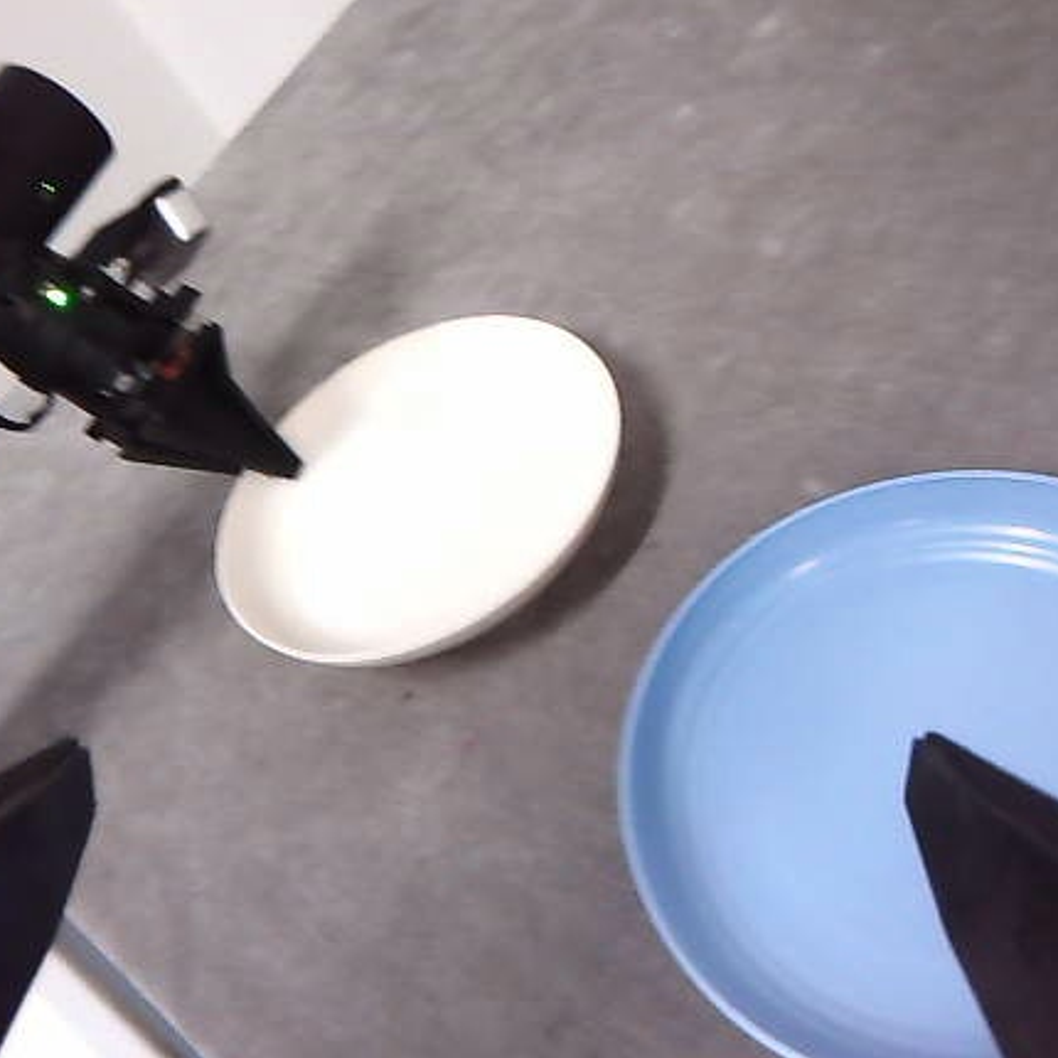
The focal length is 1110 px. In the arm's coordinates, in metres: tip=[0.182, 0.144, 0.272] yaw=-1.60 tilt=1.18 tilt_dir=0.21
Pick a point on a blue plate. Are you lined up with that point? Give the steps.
Blue plate: at (1046, 621)
Spot straight below the gripper: below the image
Offset right in the image ≈ 0.068 m
Offset up in the image ≈ 0.154 m
Image right, in the arm's axes = (cos(yaw), sin(yaw)) = (cos(-1.60), sin(-1.60)) = (-0.029, -1.000)
Image up, in the arm's axes = (-sin(yaw), cos(yaw)) = (1.000, -0.029)
Move = offset right * image right + offset up * image up = 0.068 * (-0.029, -1.000) + 0.154 * (1.000, -0.029) = (0.152, -0.072) m
New position = tip + move = (0.182, 0.144) + (0.152, -0.072) = (0.334, 0.072) m
Length of the move = sqrt(0.152^2 + (-0.072)^2) = 0.168 m
Lined up (within 0.02 m)? 0.168 >= 0.02, so no
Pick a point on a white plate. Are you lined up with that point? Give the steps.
White plate: at (461, 446)
Spot straight below the gripper: below the image
Offset right in the image ≈ -0.140 m
Offset up in the image ≈ 0.314 m
Image right, in the arm's axes = (cos(yaw), sin(yaw)) = (cos(-1.60), sin(-1.60)) = (-0.029, -1.000)
Image up, in the arm's axes = (-sin(yaw), cos(yaw)) = (1.000, -0.029)
Move = offset right * image right + offset up * image up = -0.140 * (-0.029, -1.000) + 0.314 * (1.000, -0.029) = (0.318, 0.131) m
New position = tip + move = (0.182, 0.144) + (0.318, 0.131) = (0.500, 0.275) m
Length of the move = sqrt(0.318^2 + 0.131^2) = 0.344 m
Lined up (within 0.02 m)? 0.344 >= 0.02, so no
